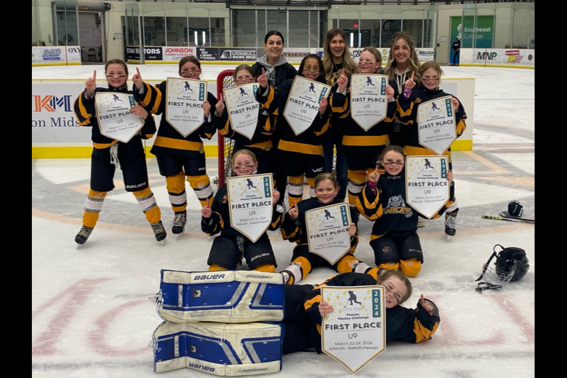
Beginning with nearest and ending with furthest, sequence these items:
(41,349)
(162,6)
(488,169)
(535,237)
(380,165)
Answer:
(41,349) < (535,237) < (380,165) < (488,169) < (162,6)

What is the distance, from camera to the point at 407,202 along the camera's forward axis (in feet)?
12.4

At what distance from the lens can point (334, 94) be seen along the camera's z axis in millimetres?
4121

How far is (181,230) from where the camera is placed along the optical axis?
4582 mm

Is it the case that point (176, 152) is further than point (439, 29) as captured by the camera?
No

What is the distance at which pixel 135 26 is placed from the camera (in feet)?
82.4

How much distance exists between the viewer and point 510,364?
2.68m

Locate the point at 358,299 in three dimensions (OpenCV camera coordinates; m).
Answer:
(0.33, 0.48, 2.58)

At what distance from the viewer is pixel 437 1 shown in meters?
28.4

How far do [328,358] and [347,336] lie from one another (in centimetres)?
21

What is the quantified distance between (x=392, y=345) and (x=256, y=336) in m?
0.71

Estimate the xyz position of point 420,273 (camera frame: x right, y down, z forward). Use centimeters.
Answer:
(89, 55, 381)

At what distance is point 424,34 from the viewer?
2561 centimetres

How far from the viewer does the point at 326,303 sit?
259 cm

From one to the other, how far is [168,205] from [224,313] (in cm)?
310

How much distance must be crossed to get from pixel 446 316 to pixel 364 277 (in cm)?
61

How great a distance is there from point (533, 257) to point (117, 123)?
121 inches

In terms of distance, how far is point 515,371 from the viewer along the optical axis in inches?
103

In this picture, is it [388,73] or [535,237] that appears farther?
[388,73]

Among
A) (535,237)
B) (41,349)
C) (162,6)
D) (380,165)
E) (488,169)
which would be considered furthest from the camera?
(162,6)

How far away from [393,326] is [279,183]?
6.61 feet

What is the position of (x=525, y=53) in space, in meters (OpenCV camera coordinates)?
(9.12, -5.10, 22.16)

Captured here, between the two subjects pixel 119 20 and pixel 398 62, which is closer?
pixel 398 62
